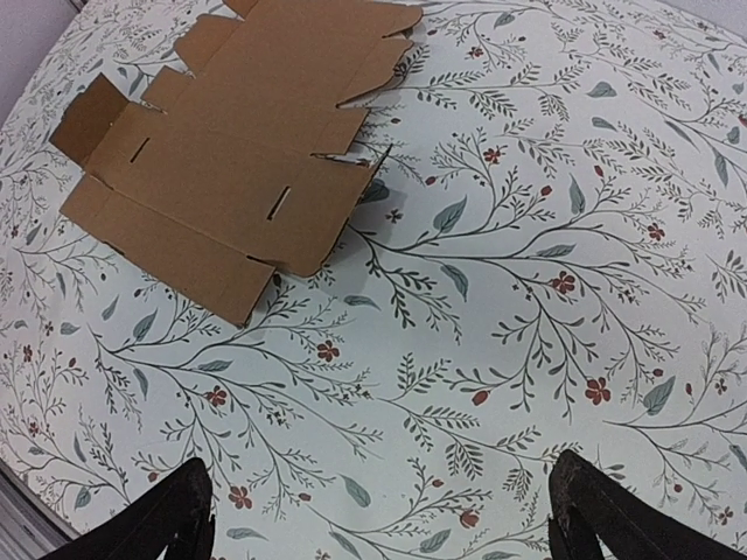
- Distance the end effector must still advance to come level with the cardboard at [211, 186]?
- about 0.246 m
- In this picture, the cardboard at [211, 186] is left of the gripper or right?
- left
